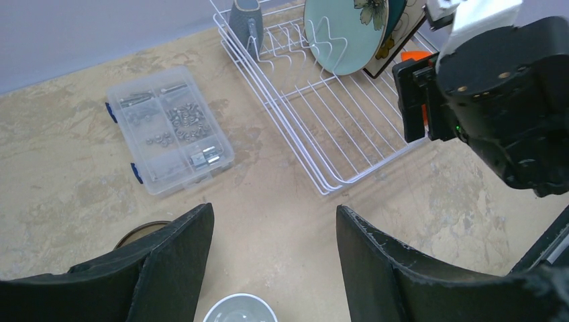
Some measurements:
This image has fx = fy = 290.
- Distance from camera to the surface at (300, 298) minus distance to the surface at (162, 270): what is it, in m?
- 0.322 m
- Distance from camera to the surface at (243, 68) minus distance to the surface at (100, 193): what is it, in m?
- 0.146 m
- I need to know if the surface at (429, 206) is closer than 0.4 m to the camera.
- no
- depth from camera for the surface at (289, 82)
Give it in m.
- 0.577 m
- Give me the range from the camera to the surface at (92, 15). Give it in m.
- 0.473 m
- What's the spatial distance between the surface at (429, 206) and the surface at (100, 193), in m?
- 0.534 m
